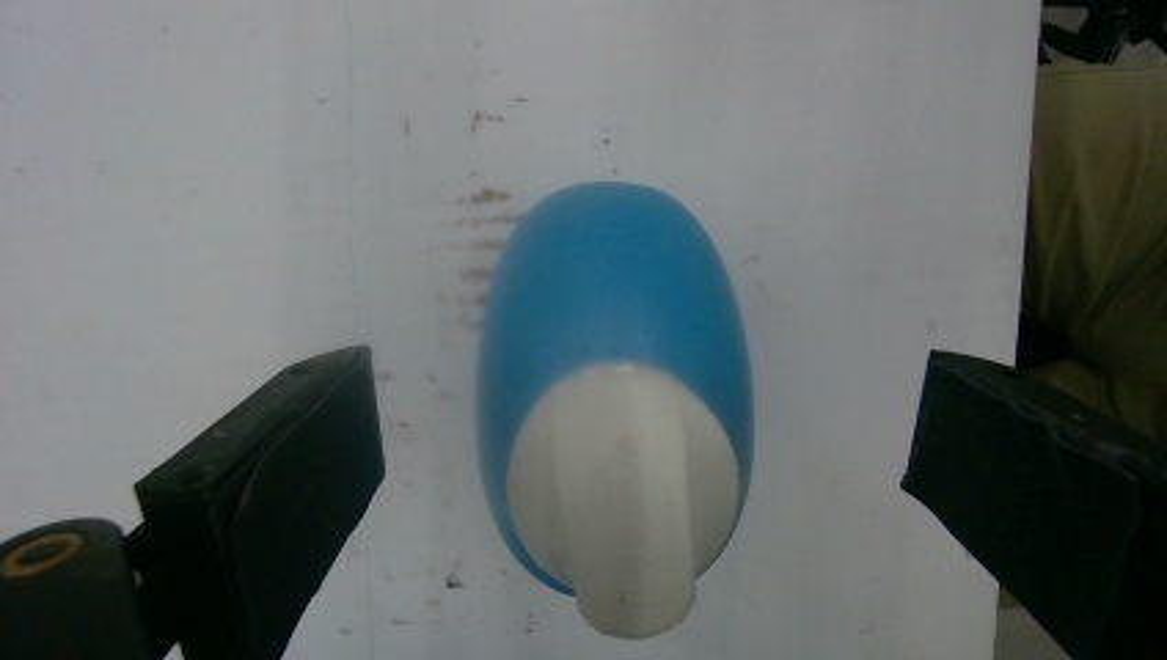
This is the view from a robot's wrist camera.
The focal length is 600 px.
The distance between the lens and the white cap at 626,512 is 7.7 centimeters.
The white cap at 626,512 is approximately 3.3 centimeters in width.
